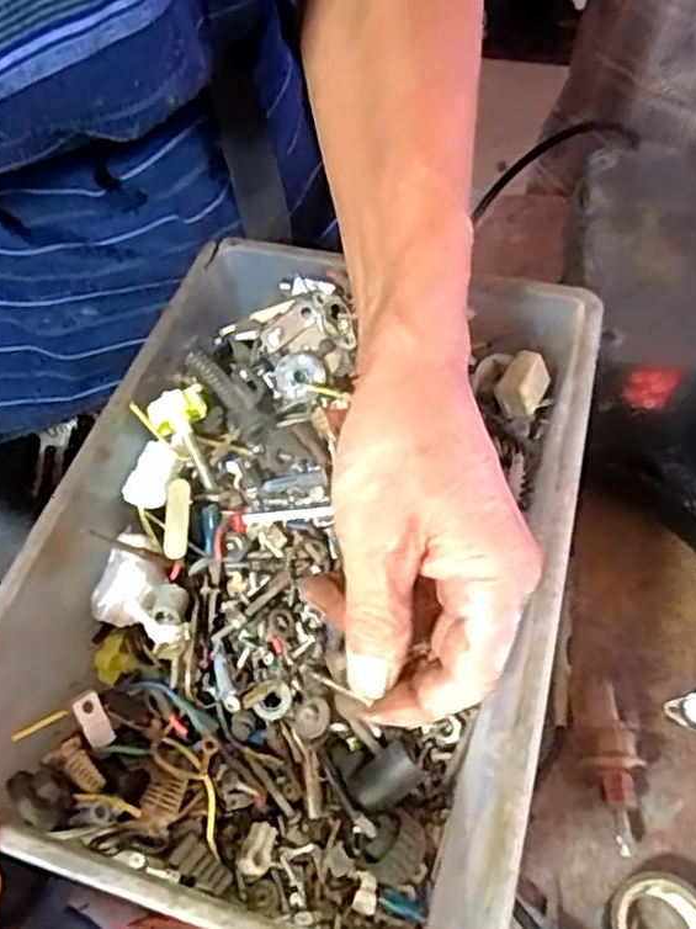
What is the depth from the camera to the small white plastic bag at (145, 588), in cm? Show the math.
Opposite edges: (92, 591), (186, 627)
Real size parallel to the image plane ≈ 4.3 cm
Size in the image = √((186 − 92)² + (627 − 591)²) = 101 px
Focal length ≈ 780 px
Distance = focal length × real size ÷ size in the image = 780 × 4.3 ÷ 101 = 33.2 cm
